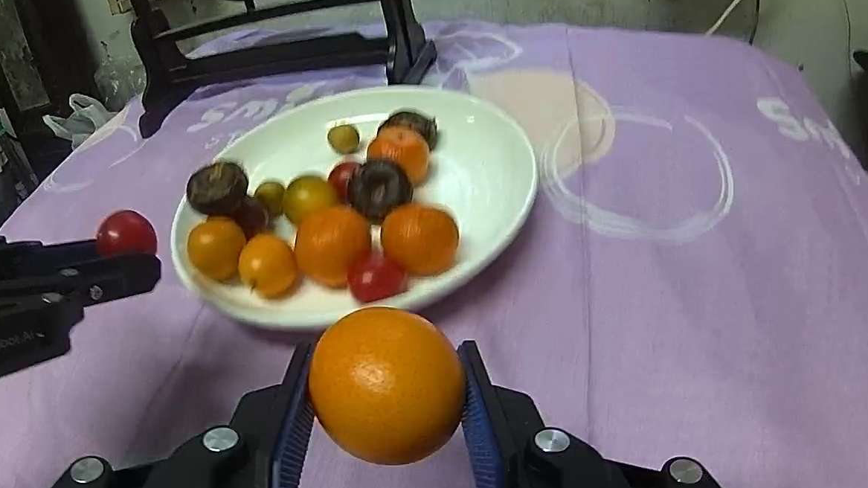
If the purple cloth located at (709, 286) were picked up and set down at the red tomato located at (123, 232), it would have traveled across the image to the left.
the depth move for the white plate located at (482, 175) to reach the large orange located at (387, 376), relative to the camera, is closer
toward the red tomato located at (123, 232), the camera-relative depth direction for the white plate located at (482, 175): closer
Moving the red tomato located at (123, 232) over to the white plate located at (482, 175) requires a horizontal shift in the frame to the right.
From the camera's view, relative to the large orange located at (387, 376), the red tomato located at (123, 232) is on the left.
In this shot, the vertical image direction of the red tomato located at (123, 232) with respect to the large orange located at (387, 376) is up.
